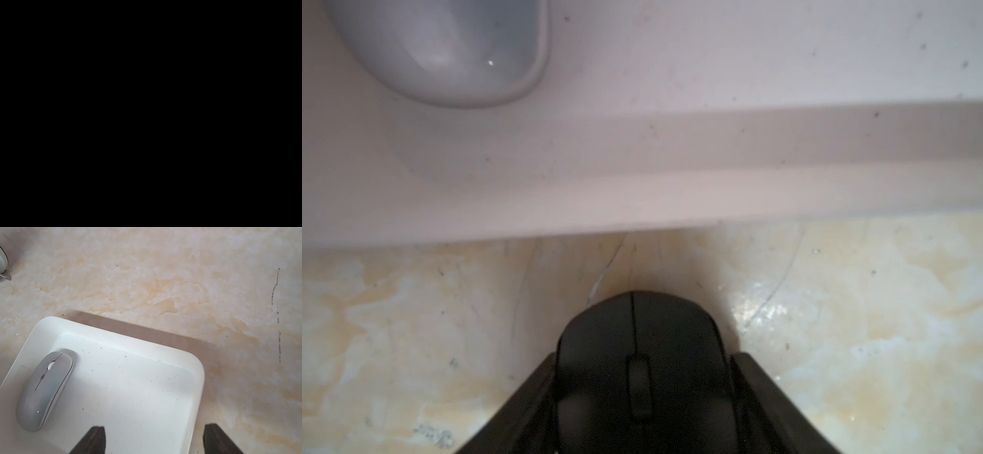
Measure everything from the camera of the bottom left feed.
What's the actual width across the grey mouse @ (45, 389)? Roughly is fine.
2 inches
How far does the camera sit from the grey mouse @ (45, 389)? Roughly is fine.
10 inches
